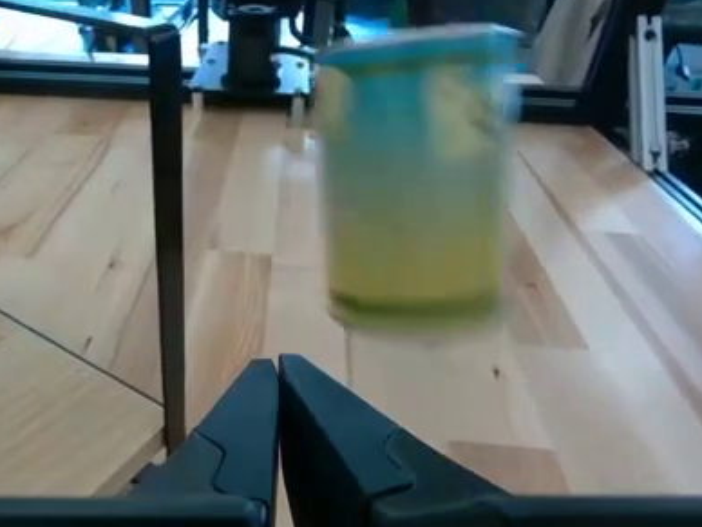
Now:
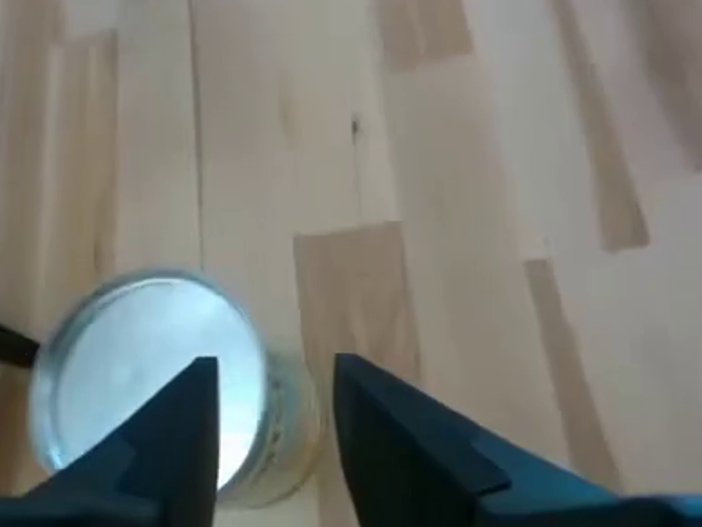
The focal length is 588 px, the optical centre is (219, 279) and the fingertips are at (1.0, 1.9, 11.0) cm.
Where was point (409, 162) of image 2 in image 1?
[552, 408]
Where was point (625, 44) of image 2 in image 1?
out of view
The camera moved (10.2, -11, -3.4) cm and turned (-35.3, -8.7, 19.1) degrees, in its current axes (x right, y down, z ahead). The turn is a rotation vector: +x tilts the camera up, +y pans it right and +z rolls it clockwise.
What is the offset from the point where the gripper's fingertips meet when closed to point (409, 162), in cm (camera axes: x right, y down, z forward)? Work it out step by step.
Match in image 1: (552, 408)
Lens distortion: small
With the camera's turn undone = (552, 408) rotated by (35.3, 8.7, -19.1) degrees = (700, -144)
Parallax in y = -144 − 162 = -306 px
Pixels from centre = -144 − 279 = -423 px
Depth = (focal length × move down − pixels from centre × move ahead) ÷ parallax = (588 × (-11) − (-423) × (-3.4)) ÷ (-306) = (-6468 − 1438.2) ÷ (-306) = -7906.2 ÷ (-306) = 25.8 cm
Right of the camera = (x − centre x) × depth ÷ focal length = (409 − 219) × 25.8 ÷ 588 = 8.3 cm
Down from the camera = (y − centre y) × depth ÷ focal length = (162 − 279) × 25.8 ÷ 588 = -5.1 cm
From the fingertips = (right, down, depth) − fingertips = (8.3, -5.1, 25.8) − (1.0, 1.9, 11.0) = (7.3, -7.0, 14.8) cm
Is that point where the fingertips would close? no
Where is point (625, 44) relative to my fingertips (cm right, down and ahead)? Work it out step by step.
Match in image 1: out of view, so can't triangulate
Depth by eye ≈ 24.6 cm
Right of the camera ≈ 17.2 cm
Down from the camera ≈ -10.0 cm
From the fingertips = (right, down, depth) − fingertips = (17.2, -10.0, 24.6) − (1.0, 1.9, 11.0) = (16.2, -11.9, 13.6) cm
Is that point where the fingertips would close? no
